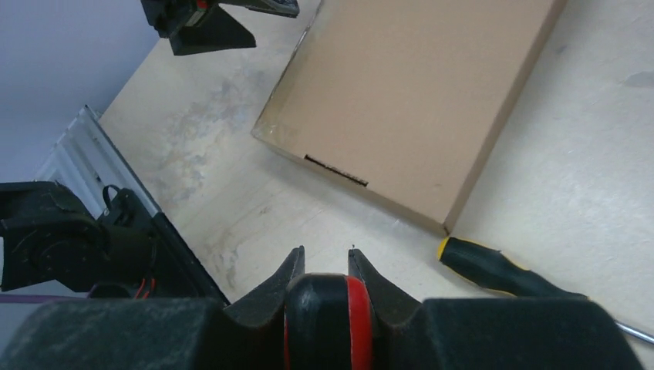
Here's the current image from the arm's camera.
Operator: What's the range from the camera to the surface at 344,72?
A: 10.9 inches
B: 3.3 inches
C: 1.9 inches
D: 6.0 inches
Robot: A
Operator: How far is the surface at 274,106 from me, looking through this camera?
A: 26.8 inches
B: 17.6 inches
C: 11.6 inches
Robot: C
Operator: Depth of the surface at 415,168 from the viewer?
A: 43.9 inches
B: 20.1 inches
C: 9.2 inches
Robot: C
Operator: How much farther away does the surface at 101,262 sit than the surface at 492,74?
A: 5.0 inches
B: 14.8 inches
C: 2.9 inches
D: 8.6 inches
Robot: C
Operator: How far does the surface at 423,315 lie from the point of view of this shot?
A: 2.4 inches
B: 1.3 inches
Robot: B
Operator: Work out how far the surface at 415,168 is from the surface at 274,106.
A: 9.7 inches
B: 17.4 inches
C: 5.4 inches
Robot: C
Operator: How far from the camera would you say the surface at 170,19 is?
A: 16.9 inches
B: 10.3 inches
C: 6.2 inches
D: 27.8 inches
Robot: B
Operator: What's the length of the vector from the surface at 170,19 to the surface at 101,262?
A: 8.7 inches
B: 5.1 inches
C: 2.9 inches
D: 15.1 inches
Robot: A
